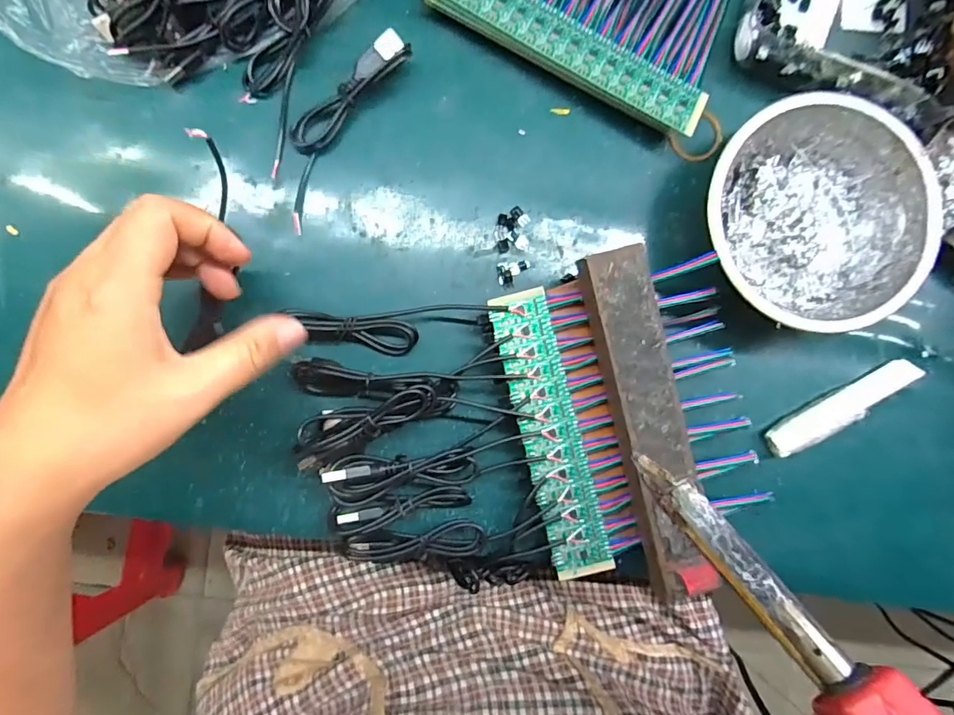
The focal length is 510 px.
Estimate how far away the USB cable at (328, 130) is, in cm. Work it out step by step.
Endpoints: (409, 45), (294, 231)
Actual size ~ 12.5 cm
Apparent size = sqrt((409 - 294)**2 + (231 - 45)**2) = 219 px
Depth = focal length * actual size / apparent size = 510 * 12.5 / 219 = 29.1 cm
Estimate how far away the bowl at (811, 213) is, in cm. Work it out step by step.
Endpoints: (824, 92), (826, 334)
Actual size ~ 14.0 cm
Apparent size = sqrt((826 - 824)**2 + (334 - 92)**2) = 242 px
Depth = focal length * actual size / apparent size = 510 * 14.0 / 242 = 29.5 cm
